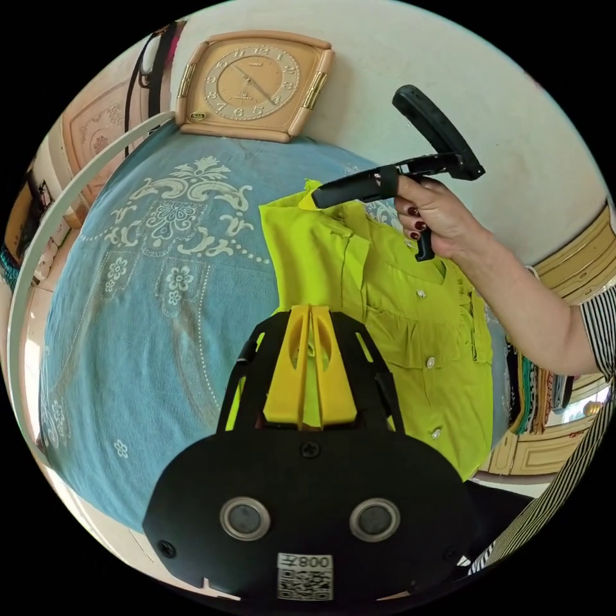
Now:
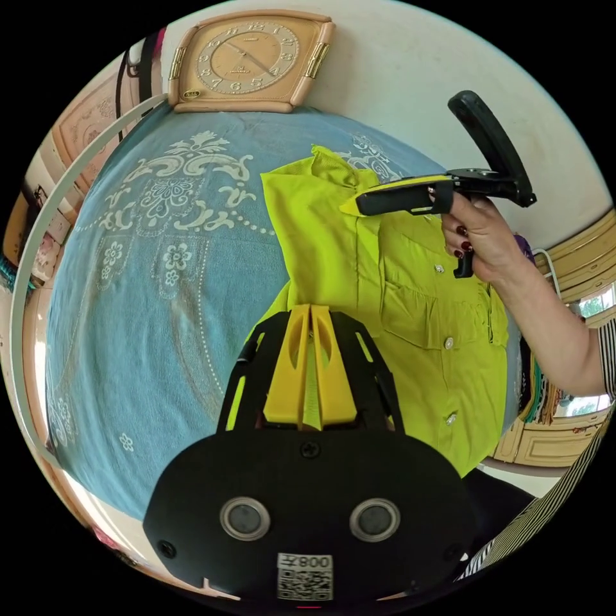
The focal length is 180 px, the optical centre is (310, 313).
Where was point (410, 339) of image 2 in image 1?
[391, 359]
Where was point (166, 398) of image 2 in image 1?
[164, 408]
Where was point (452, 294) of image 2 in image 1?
[433, 316]
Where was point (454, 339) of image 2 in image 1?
[436, 358]
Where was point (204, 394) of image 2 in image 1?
[200, 406]
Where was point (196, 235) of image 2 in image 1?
[197, 260]
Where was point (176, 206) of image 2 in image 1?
[180, 230]
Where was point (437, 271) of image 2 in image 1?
[419, 296]
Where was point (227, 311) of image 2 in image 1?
[224, 331]
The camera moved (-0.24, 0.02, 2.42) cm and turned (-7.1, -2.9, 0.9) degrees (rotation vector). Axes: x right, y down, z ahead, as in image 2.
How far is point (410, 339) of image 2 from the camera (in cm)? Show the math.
In image 1: (391, 359)
Lens distortion: too large to triangulate
Depth ≈ 22.9 cm
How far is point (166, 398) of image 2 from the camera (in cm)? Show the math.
In image 1: (164, 408)
Lens distortion: too large to triangulate
Depth ≈ 14.2 cm
